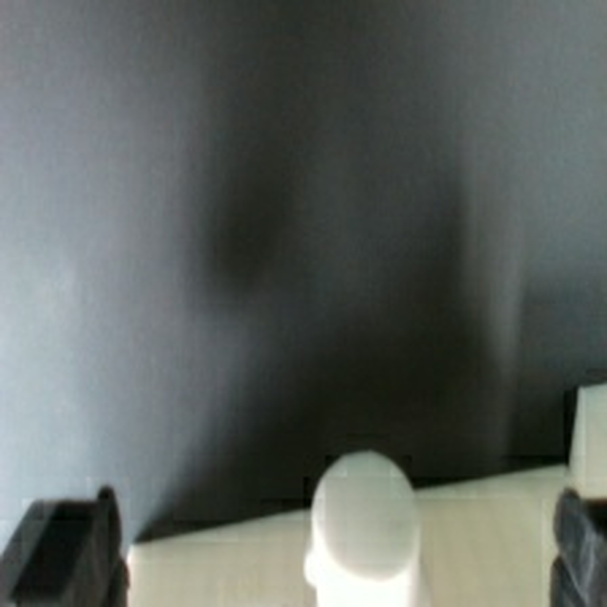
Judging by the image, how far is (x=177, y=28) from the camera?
85 mm

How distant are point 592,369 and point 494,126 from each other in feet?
0.161

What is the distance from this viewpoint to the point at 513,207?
0.099 metres

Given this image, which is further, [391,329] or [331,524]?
[391,329]

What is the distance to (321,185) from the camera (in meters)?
0.095

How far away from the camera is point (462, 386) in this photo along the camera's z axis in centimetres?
11.0

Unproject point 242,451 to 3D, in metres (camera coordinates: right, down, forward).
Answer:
(-0.017, 0.022, 0.112)

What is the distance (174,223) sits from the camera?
95 millimetres

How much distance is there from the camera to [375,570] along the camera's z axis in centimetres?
7.4

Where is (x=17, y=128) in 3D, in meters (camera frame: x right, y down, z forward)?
(-0.060, -0.020, 0.088)

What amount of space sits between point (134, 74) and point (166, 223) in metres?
0.018

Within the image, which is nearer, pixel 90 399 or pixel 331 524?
pixel 331 524

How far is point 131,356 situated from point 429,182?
7.3cm

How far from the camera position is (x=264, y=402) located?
4.26 inches

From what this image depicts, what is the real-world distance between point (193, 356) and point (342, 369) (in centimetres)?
3.7

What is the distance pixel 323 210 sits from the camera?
96 millimetres

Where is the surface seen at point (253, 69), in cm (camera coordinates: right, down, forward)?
(-1.1, -2.6, 8.7)

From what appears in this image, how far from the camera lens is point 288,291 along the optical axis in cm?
10.1

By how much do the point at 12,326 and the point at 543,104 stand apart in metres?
0.122
